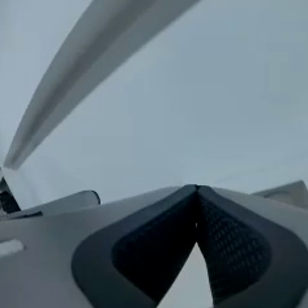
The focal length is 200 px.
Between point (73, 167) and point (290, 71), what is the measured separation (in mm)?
1418

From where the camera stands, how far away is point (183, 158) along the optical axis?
2.499 feet

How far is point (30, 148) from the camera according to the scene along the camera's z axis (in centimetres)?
201.6

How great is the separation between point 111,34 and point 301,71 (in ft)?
2.371

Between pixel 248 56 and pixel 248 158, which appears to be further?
pixel 248 158

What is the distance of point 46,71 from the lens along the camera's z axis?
0.843 m

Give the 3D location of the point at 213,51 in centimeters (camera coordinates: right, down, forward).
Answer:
(16.7, -29.6, 50.2)

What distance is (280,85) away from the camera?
0.431m

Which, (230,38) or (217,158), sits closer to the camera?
(230,38)

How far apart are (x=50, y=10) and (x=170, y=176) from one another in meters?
0.856

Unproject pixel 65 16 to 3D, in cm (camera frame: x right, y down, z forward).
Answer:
(-35.8, -47.4, 61.2)

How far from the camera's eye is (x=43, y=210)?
0.195 m

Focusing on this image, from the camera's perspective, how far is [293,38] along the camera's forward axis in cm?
35.1

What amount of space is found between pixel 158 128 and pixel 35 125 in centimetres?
135.0

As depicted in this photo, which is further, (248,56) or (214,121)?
(214,121)

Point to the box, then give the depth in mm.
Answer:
(287, 195), 333 mm

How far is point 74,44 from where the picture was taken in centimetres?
72.7

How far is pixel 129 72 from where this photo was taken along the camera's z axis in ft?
2.437
